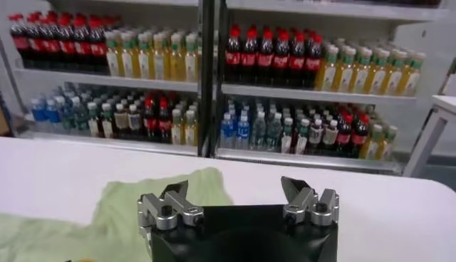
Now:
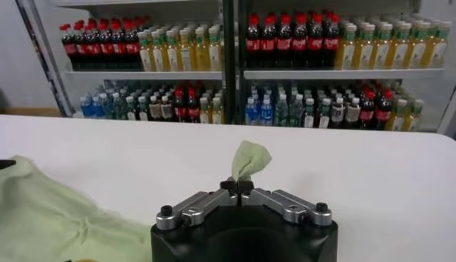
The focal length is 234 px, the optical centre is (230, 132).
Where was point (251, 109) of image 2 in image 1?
[227, 126]
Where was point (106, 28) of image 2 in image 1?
[68, 23]
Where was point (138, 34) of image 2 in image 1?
[105, 34]
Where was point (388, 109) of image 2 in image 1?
[364, 134]
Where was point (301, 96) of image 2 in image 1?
[279, 115]
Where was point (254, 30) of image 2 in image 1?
[235, 42]
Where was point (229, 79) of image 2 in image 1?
[205, 92]
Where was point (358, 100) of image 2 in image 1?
[336, 122]
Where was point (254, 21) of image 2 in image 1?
[234, 32]
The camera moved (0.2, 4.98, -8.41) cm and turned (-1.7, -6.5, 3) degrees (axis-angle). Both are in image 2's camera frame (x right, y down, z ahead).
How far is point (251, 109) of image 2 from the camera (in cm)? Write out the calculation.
Same point in image 1: (227, 126)
Lens distortion: small
With the camera's turn undone = (227, 126) rotated by (1.7, 6.5, -3) degrees = (253, 118)
Parallax in y = 118 - 109 = 9 px, too small to triangulate
Depth ≈ 122.9 cm
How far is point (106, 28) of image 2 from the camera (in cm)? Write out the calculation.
Same point in image 1: (68, 23)
Lens distortion: small
With the camera's turn undone = (68, 23) rotated by (1.7, 6.5, -3) degrees = (98, 30)
Parallax in x = 98 - 106 = -8 px, too small to triangulate
Depth ≈ 119.4 cm
